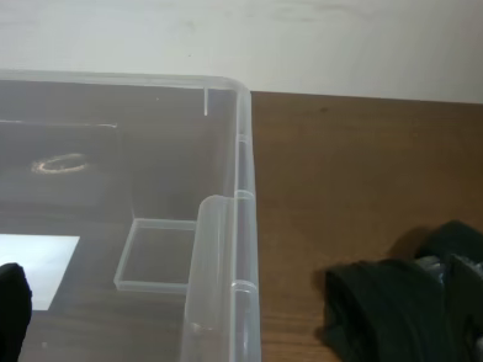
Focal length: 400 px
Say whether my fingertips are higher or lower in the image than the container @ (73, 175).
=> lower
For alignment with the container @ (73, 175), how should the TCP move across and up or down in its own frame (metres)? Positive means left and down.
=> (0.12, 0.09)
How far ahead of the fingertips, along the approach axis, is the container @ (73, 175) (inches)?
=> 8
